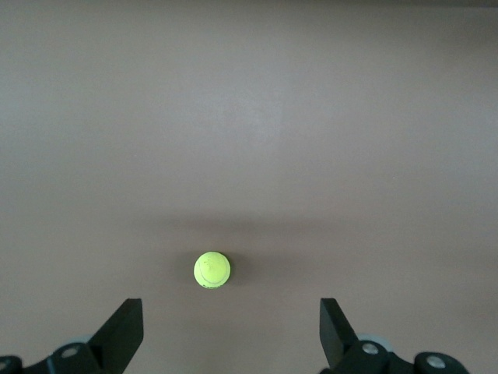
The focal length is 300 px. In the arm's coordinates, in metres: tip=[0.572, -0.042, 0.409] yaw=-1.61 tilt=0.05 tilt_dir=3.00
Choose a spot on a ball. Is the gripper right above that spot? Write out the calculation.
Ball: at (212, 269)
Where the gripper would land: (247, 193)
Offset right in the picture ≈ -0.063 m
Offset up in the picture ≈ -0.124 m
Picture right, in the arm's axes = (cos(yaw), sin(yaw)) = (cos(-1.61), sin(-1.61)) = (-0.039, -0.999)
Picture up, in the arm's axes = (-sin(yaw), cos(yaw)) = (0.999, -0.039)
Move = offset right · picture right + offset up · picture up = -0.063 · (-0.039, -0.999) + (-0.124) · (0.999, -0.039) = (-0.121, 0.068) m
Goal = tip + move = (0.572, -0.042) + (-0.121, 0.068) = (0.451, 0.026) m
Distance to move = √((-0.121)² + 0.068²) = 0.139 m
Lined up (within 0.02 m)? 0.139 ≥ 0.02, so no
